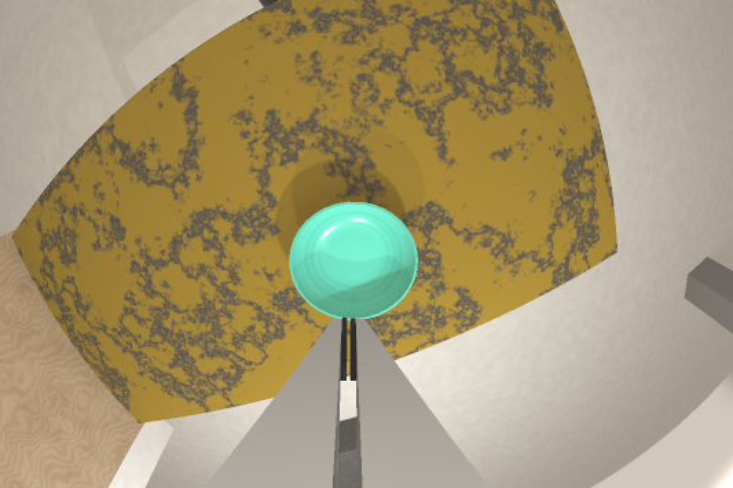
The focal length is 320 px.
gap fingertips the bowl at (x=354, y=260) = 29 centimeters.
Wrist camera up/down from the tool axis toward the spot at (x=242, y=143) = Up.
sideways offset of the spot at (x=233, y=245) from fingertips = 15 centimeters left.
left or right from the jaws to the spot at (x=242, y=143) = Left.
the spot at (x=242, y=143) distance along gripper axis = 28 centimeters.
